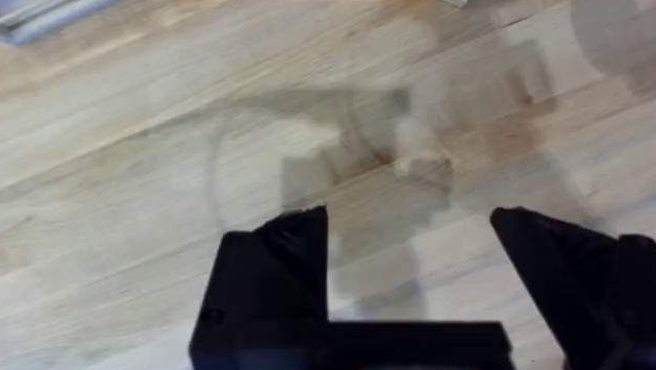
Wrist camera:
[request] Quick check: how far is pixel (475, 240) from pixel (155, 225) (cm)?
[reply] Roughly 37 cm
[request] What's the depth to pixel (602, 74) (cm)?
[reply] Roughly 42 cm
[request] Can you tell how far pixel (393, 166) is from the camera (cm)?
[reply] Roughly 43 cm
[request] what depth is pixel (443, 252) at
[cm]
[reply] Roughly 44 cm
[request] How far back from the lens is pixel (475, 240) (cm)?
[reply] Roughly 44 cm
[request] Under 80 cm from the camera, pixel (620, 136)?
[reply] Yes
